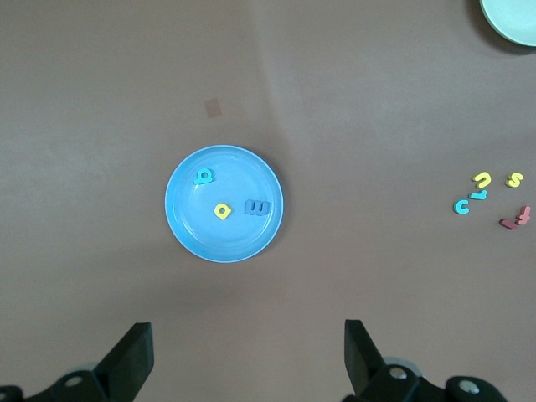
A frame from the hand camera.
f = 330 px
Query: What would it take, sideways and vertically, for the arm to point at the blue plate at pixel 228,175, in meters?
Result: left 0.063m; up 0.077m
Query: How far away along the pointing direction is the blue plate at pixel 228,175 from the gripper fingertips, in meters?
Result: 0.398m
